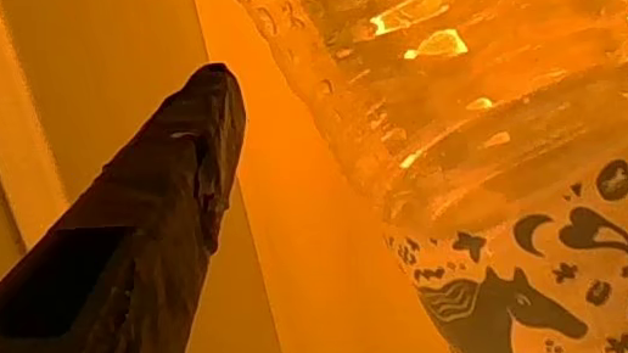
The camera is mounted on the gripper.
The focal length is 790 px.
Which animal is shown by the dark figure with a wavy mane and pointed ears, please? A horse
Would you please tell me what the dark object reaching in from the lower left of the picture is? It appears to be a finger of the gripper, with a dark, wrinkled covering.
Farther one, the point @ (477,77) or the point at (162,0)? point at (162,0)
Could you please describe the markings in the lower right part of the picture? They are dark printed shapes, including an animal figure, a crescent and a heart, on a lighter background.
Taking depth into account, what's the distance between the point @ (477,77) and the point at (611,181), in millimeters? 27
